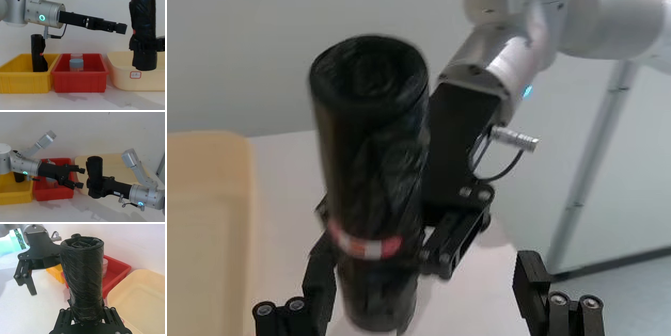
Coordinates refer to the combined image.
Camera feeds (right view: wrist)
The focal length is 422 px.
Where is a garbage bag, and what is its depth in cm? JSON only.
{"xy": [372, 177], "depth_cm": 13.9}
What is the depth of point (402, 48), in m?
0.129
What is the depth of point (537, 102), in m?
1.002
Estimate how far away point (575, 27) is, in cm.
33.4
